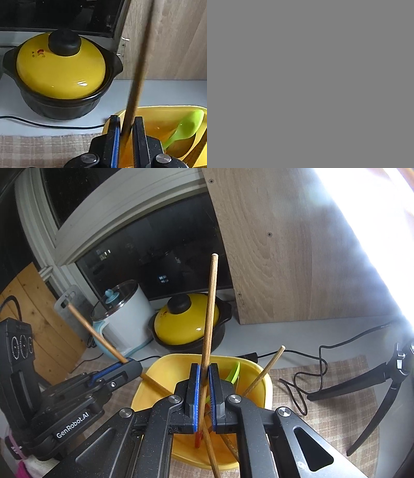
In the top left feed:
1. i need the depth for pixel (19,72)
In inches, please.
It's 10.1 in away.
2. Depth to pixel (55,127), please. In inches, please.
Depth: 11.6 in.
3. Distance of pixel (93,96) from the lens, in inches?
Roughly 10.6 in.
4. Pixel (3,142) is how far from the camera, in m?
The depth is 0.252 m.
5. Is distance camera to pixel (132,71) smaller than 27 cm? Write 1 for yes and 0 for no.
0
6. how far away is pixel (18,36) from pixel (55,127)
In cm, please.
Estimated: 24.7 cm.
